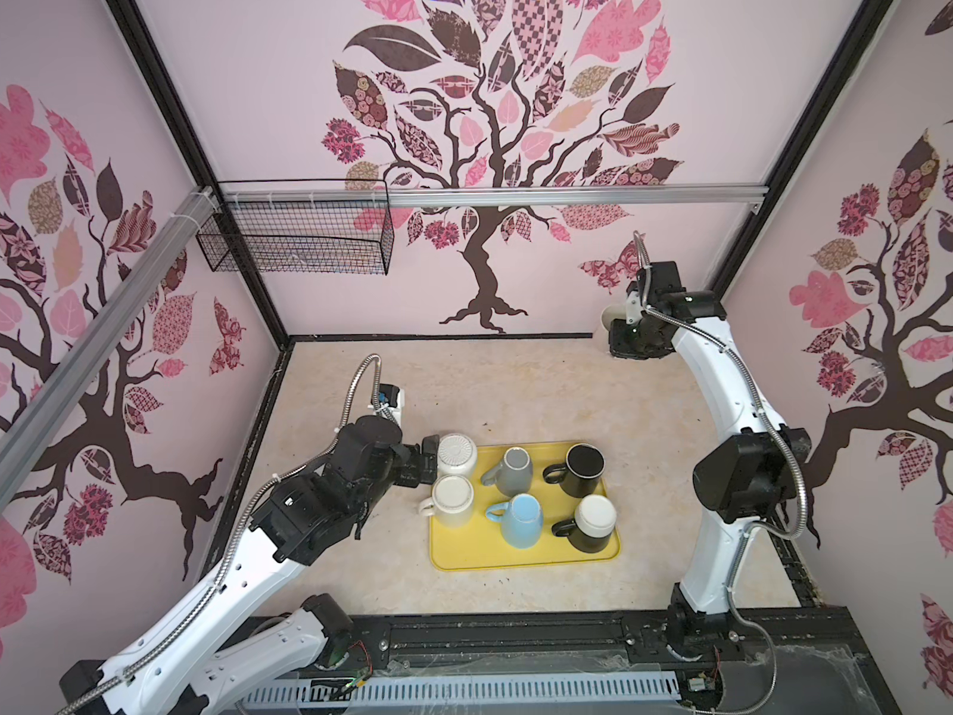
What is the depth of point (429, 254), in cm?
109.1
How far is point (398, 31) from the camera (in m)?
0.732
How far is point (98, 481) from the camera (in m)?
0.655
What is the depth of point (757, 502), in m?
0.542
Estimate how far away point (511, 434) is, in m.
1.035
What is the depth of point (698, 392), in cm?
111.3
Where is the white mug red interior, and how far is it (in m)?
(451, 496), 0.851 m
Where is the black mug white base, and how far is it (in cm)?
(590, 529), 79.7 cm
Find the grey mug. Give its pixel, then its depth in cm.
(513, 477), 86.8 cm
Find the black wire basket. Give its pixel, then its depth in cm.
(280, 221), 96.0 cm
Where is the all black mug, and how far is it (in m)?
(579, 474), 0.861 m
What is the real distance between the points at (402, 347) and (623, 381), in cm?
62.1
